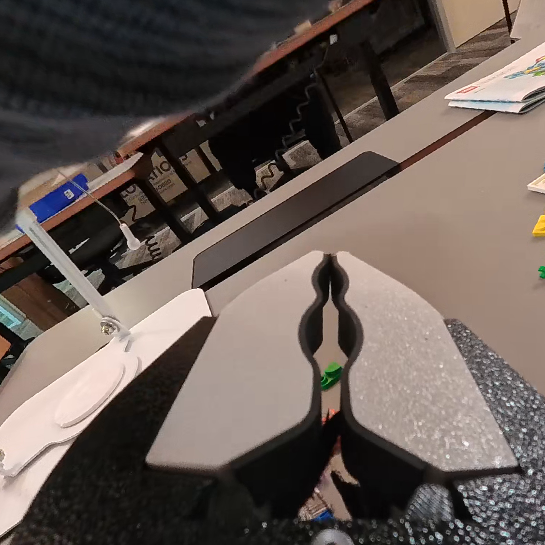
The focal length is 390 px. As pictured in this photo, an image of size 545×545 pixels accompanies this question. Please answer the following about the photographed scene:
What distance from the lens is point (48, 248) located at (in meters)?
0.352

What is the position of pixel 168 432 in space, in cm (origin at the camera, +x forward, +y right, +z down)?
(7.1, -1.7, 2.8)

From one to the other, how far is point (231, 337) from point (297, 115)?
160.0 cm

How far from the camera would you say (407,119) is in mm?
490

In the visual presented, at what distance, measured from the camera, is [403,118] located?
50.0 centimetres

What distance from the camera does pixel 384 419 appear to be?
0.223 feet

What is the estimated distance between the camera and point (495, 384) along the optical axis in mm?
72

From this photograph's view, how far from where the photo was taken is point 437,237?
0.261m

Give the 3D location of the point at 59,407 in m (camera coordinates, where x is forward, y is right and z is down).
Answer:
(0.345, -0.168, 0.112)

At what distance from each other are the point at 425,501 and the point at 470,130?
396mm

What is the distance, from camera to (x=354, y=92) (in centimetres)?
385.7

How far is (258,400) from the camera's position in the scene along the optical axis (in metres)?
0.075

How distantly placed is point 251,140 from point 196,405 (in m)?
1.823

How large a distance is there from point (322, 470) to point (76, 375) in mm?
309

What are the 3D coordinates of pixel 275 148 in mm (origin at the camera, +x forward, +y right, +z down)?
(1721, 39, -532)

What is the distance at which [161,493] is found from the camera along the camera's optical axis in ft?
0.203
